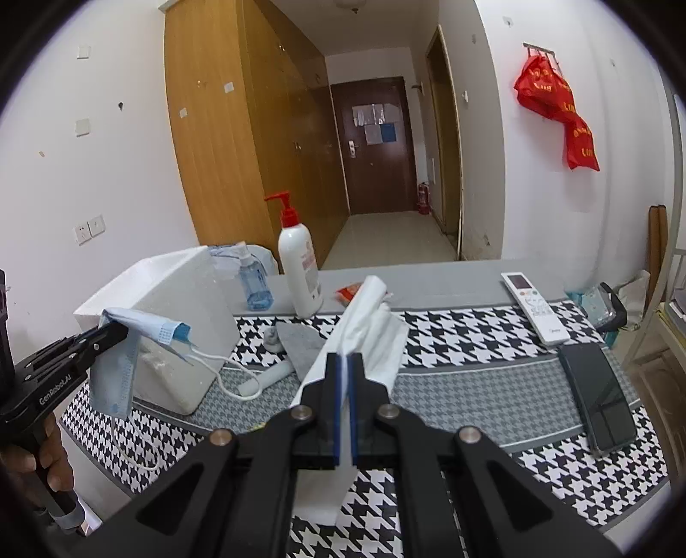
Checking: how far is the spot at pixel <174, 422> from my camera right now in m? Answer in JSON.
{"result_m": 0.26}

What is the depth value of the spot at pixel <223, 365> in m? Answer in JSON.
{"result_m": 0.35}

What depth does the camera see the spot at pixel <425, 73> at in m? Answer in JSON.
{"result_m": 2.04}

